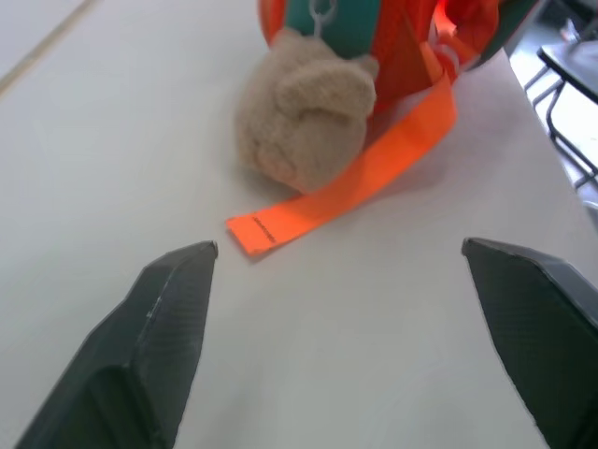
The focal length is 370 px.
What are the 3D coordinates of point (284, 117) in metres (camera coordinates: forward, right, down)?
(0.168, -0.007, -0.050)

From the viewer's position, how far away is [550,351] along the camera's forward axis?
67 millimetres

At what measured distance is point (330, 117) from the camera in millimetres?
167

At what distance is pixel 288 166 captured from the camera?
0.580 feet

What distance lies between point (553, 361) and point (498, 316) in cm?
1.9

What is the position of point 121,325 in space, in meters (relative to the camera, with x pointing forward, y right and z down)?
(0.062, -0.030, 0.017)

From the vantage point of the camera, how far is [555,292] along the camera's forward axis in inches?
2.61

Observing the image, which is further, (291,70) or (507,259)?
(291,70)

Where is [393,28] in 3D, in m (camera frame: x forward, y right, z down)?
(0.177, 0.046, -0.096)

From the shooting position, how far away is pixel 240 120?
0.581 ft

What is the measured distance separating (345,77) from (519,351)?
121mm

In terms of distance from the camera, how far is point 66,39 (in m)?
0.255

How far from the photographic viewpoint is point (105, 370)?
5.6cm

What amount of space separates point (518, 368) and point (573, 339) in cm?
1.8

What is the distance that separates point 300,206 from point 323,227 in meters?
0.017

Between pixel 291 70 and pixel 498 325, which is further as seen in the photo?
pixel 291 70

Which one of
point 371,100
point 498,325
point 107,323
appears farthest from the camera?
point 371,100

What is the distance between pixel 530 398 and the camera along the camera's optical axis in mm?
73

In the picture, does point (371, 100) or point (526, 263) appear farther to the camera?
point (371, 100)

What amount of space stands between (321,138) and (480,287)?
101 millimetres

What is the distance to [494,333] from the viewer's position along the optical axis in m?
0.086

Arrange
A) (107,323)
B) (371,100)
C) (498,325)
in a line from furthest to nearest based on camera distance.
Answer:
1. (371,100)
2. (498,325)
3. (107,323)
